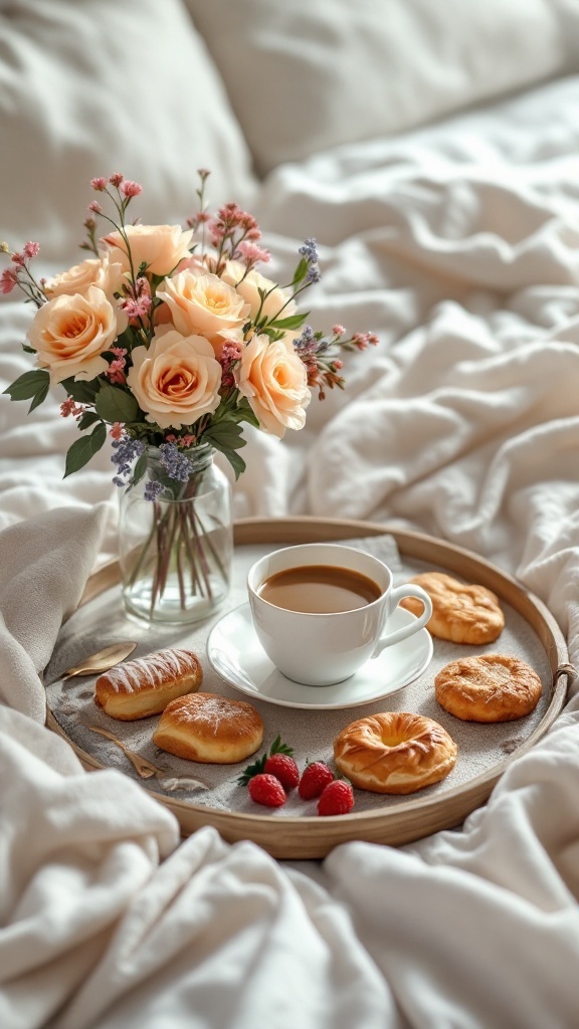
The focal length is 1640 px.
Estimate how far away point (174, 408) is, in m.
1.099
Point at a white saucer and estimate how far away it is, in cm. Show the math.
Position in the image: (285, 692)
Edges: (209, 661), (423, 670)
Apparent span = √((423 − 209)² + (670 − 661)²) = 214 px
Actual span ≈ 15.5 cm
Depth = focal length × actual span ÷ apparent span = 1640 × 15.5 ÷ 214 = 118.8 cm
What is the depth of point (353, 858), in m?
1.013
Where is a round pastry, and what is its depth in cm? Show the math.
Position in the image: (395, 753)
Edges: (334, 753), (457, 753)
Apparent span = 457 − 334 = 123 px
Actual span ≈ 8.2 cm
Depth = focal length × actual span ÷ apparent span = 1640 × 8.2 ÷ 123 = 109.3 cm
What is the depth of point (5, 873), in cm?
97.9
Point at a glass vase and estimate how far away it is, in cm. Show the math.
Position in the image: (176, 542)
Edges: (166, 622), (187, 451)
Apparent span = √((187 − 166)² + (622 − 451)²) = 172 px
Actual span ≈ 13.3 cm
Depth = focal length × actual span ÷ apparent span = 1640 × 13.3 ÷ 172 = 126.8 cm
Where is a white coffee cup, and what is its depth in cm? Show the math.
Position in the image: (332, 630)
Edges: (253, 622), (430, 611)
Apparent span = √((430 − 253)² + (622 − 611)²) = 177 px
Actual span ≈ 12.4 cm
Depth = focal length × actual span ÷ apparent span = 1640 × 12.4 ÷ 177 = 114.9 cm
